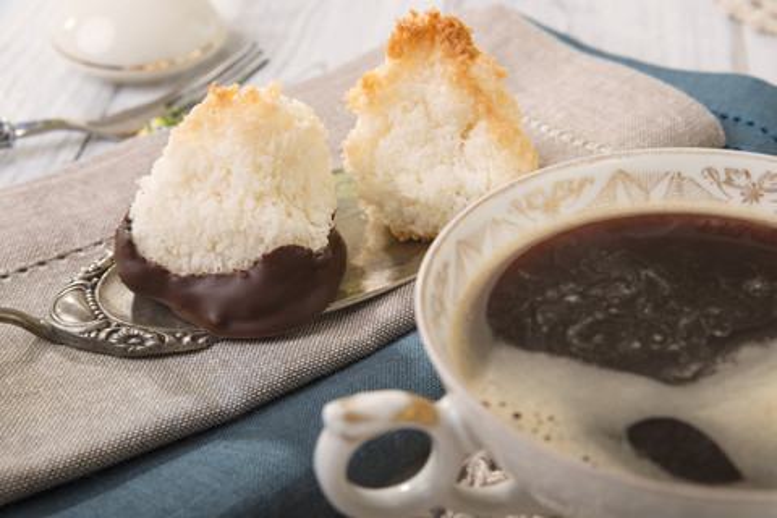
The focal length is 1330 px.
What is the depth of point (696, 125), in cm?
32.8
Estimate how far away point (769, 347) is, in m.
0.235
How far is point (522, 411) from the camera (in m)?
0.224
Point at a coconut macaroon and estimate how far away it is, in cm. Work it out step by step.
Position in the image: (238, 216)
Endpoints: (212, 332), (271, 83)
Size in pixels = √((271 - 212)² + (332 - 83)²) = 256 px
Real size ≈ 5.3 cm
Depth = focal length × real size / size in pixels = 1330 × 5.3 / 256 = 27.5 cm
